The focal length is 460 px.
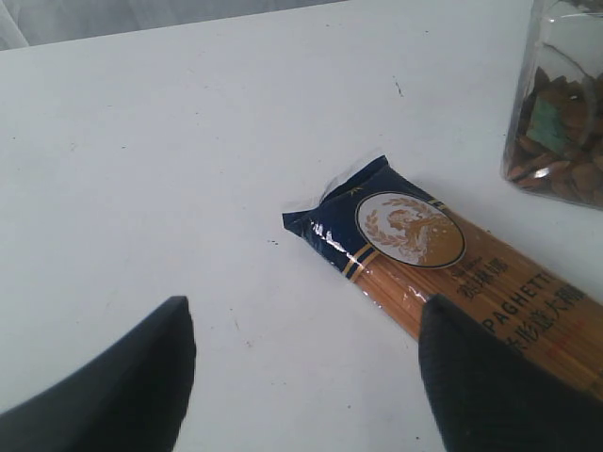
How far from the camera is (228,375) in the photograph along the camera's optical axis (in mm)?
257

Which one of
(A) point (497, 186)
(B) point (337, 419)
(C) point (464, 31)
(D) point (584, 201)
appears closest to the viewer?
(B) point (337, 419)

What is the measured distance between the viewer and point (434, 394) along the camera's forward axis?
10.8 cm

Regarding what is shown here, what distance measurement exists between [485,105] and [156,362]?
15.73 inches

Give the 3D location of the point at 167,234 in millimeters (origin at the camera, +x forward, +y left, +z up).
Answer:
(348, 100, -22)

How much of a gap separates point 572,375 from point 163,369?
0.191 meters

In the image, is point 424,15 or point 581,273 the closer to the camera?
point 581,273

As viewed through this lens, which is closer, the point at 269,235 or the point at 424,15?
the point at 269,235

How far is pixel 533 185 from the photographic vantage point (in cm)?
31.9

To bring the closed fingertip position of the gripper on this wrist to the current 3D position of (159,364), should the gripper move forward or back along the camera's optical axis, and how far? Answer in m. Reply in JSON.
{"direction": "back", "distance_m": 0.026}

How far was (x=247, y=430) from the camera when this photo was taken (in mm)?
234

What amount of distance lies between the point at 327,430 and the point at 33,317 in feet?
0.675

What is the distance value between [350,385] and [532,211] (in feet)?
0.574

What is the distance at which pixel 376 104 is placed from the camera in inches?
17.60

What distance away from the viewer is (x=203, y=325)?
0.284m

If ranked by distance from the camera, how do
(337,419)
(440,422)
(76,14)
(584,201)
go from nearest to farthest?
(440,422)
(337,419)
(584,201)
(76,14)

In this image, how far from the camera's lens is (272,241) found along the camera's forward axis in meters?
0.328

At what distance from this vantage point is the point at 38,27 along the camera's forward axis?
731 mm

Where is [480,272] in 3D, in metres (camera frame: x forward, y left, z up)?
(0.253, -0.098, -0.037)

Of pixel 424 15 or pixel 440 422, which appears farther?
pixel 424 15

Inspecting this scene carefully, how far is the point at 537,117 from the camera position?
297 mm

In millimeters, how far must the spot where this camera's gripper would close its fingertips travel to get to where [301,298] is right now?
171

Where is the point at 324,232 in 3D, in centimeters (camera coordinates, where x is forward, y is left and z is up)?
(29.9, -1.6, -1.8)

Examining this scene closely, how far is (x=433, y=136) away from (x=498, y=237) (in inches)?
4.87

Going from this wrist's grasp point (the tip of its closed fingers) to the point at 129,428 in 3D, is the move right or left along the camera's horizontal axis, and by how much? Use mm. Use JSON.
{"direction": "left", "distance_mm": 30}

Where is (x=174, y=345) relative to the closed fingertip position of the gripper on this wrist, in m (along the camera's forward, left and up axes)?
(-0.018, 0.029, 0.001)
